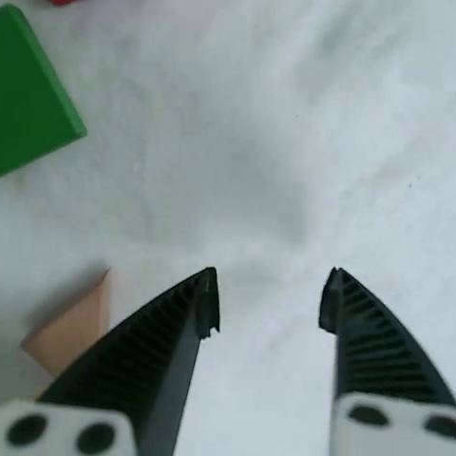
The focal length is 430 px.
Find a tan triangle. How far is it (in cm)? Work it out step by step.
Location: (75, 324)
Opposite edges: (36, 360), (109, 294)
Apparent size = sqrt((109 - 36)**2 + (360 - 294)**2) = 98 px
Physical size ~ 2.8 cm
Distance from the camera = focal length * physical size / apparent size = 430 * 2.8 / 98 = 12.3 cm
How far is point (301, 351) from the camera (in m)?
0.140
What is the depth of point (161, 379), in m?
0.084
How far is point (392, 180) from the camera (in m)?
0.132
